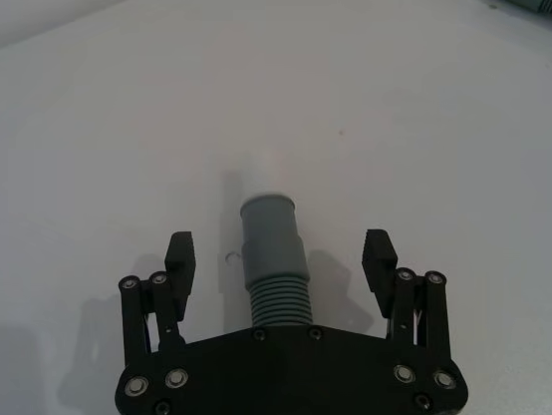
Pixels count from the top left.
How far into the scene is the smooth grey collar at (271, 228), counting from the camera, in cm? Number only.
16.8
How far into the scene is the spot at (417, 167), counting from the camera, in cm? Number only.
21.1
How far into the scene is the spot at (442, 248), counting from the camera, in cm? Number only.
18.9
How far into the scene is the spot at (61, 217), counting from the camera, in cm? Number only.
21.0
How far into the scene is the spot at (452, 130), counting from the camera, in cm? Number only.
22.4
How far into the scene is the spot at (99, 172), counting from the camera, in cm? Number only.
22.5
